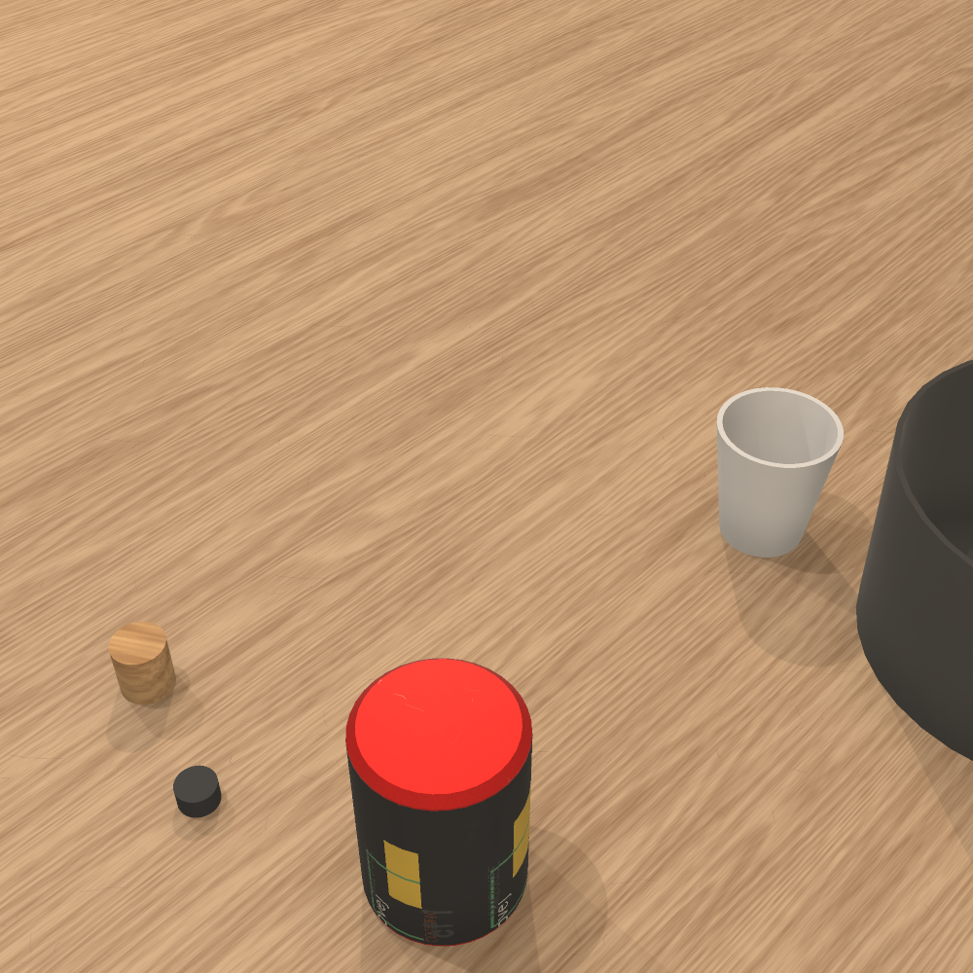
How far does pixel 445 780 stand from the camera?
0.51 meters

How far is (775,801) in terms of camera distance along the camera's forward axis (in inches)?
24.83

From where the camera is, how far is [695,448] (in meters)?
0.82

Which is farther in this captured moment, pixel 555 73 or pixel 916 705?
pixel 555 73

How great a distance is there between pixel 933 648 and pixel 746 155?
571mm

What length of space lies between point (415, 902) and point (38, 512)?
14.14 inches

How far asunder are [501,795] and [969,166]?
0.77 metres

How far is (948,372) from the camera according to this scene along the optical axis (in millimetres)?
686

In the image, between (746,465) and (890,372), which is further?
(890,372)

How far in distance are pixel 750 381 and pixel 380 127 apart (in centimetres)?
43.1

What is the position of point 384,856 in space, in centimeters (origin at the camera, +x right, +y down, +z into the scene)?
(-4.1, 14.9, 53.9)

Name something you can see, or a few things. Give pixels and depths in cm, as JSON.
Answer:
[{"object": "cup", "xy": [766, 489], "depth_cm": 70.6}, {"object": "can", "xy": [441, 799], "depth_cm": 50.4}]

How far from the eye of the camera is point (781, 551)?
74.7 centimetres

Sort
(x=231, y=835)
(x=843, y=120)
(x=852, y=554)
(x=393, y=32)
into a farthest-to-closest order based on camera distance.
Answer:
1. (x=393, y=32)
2. (x=843, y=120)
3. (x=852, y=554)
4. (x=231, y=835)

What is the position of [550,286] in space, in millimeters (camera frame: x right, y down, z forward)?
(45, -141, 947)

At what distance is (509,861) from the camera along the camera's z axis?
0.55 metres

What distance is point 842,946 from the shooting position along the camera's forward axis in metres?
0.58

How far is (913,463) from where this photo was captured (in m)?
0.71
